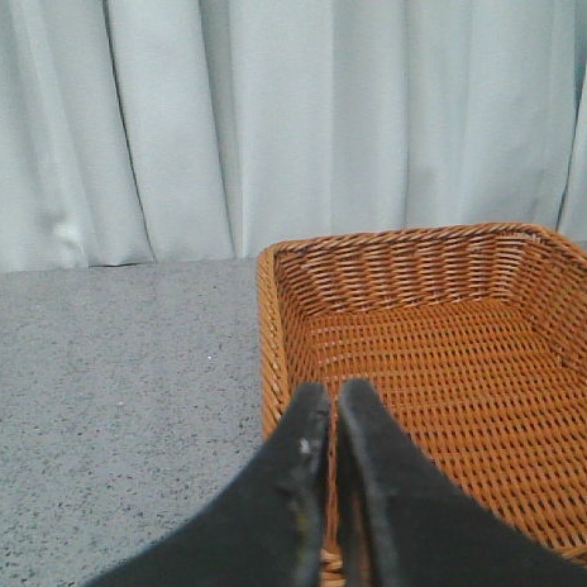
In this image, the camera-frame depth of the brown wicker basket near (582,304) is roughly 43.0 cm.
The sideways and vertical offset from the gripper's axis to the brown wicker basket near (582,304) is 17.8 cm to the right and 9.5 cm down.
